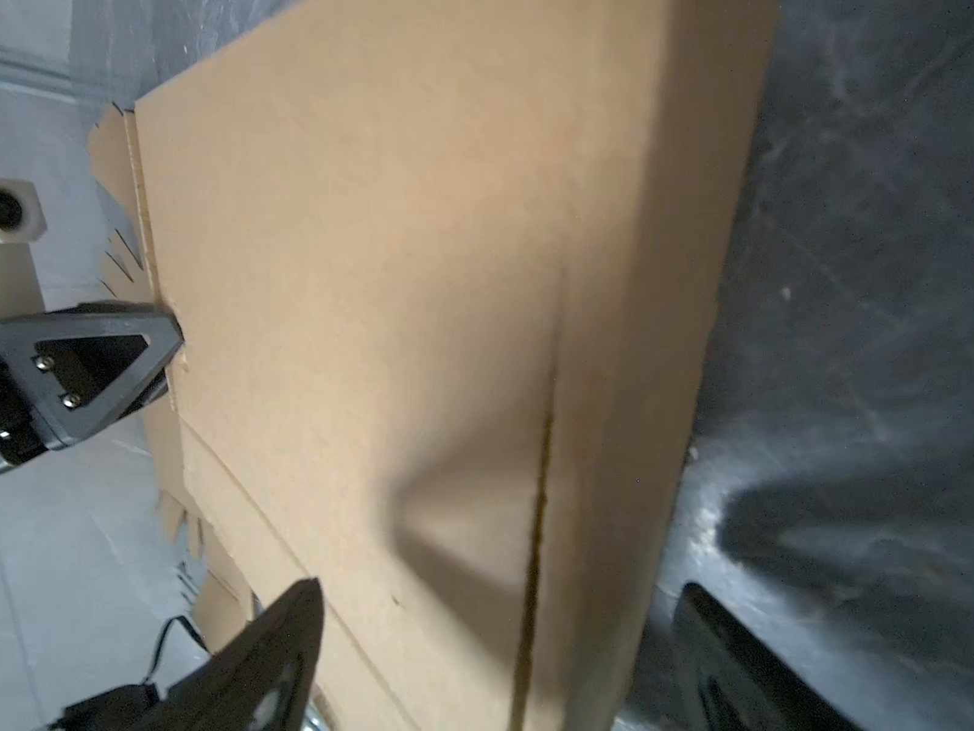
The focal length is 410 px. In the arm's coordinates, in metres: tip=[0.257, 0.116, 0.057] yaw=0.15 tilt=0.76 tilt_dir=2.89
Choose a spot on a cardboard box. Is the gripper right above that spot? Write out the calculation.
Cardboard box: pixel (440, 199)
Spot straight below the gripper: (493, 601)
Error right in the picture ≈ 0.002 m
Error up in the picture ≈ 0.080 m
Picture right, in the arm's axes = (cos(yaw), sin(yaw)) = (cos(0.15), sin(0.15)) = (0.989, 0.149)
Picture up, in the arm's axes = (-sin(yaw), cos(yaw)) = (-0.149, 0.989)
Move = error right × picture right + error up × picture up = 0.002 × (0.989, 0.149) + 0.080 × (-0.149, 0.989) = (-0.010, 0.079) m
Target = tip + move = (0.257, 0.116) + (-0.010, 0.079) = (0.247, 0.195) m
Length of the move = √((-0.010)² + 0.079²) = 0.080 m
Lined up (within 0.02 m)? 0.080 ≥ 0.02, so no
